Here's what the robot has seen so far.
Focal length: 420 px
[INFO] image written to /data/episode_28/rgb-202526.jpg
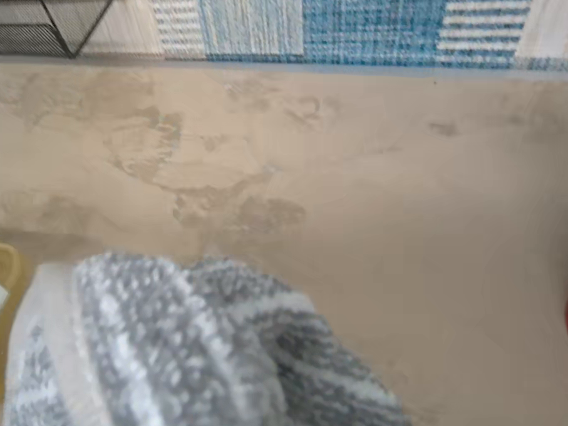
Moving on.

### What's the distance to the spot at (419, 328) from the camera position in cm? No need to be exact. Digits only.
34

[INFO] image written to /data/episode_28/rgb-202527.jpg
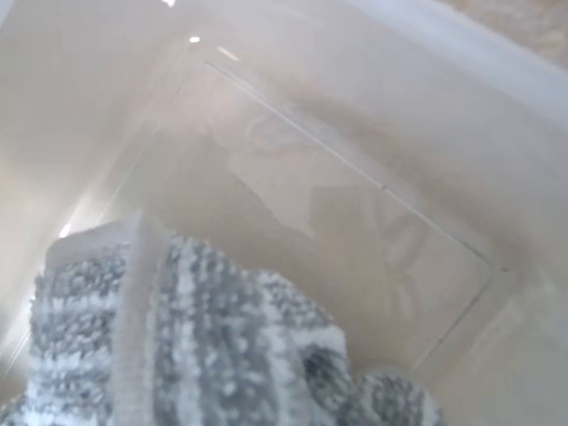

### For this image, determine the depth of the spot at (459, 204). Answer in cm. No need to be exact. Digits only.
13

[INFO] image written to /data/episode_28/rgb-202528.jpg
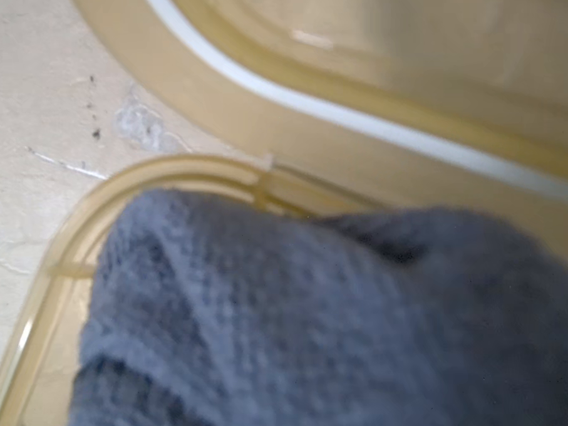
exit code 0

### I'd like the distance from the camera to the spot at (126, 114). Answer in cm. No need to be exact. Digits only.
13

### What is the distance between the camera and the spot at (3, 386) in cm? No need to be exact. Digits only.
12

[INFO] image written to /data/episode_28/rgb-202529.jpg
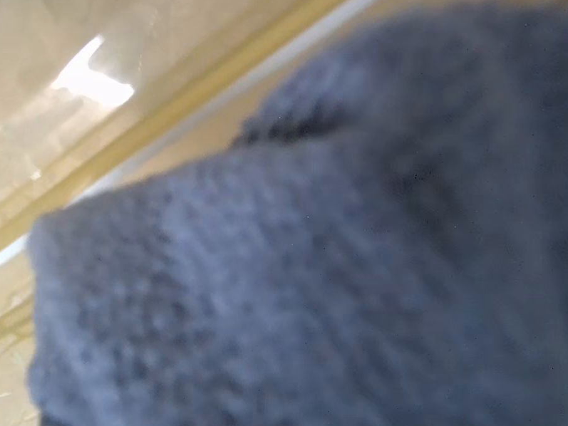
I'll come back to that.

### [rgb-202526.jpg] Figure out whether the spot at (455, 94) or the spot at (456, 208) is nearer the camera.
spot at (456, 208)

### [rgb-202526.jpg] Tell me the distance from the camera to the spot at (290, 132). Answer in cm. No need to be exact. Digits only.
46

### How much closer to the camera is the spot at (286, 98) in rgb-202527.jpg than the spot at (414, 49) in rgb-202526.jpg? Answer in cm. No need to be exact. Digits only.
38

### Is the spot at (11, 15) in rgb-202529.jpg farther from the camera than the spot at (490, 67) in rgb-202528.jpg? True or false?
true

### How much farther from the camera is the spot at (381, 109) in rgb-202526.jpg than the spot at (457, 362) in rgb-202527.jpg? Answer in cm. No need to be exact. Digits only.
34

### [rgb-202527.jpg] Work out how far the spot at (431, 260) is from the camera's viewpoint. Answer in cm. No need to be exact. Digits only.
13

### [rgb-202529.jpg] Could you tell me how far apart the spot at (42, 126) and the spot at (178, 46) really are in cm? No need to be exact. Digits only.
6

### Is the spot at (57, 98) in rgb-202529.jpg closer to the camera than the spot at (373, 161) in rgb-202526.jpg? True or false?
true

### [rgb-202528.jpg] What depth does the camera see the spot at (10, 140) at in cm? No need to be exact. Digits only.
13

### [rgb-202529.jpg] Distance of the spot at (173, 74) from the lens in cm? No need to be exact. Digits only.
13

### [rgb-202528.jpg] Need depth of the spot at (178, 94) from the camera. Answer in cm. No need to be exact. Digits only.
13

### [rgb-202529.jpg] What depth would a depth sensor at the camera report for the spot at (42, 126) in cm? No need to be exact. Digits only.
14

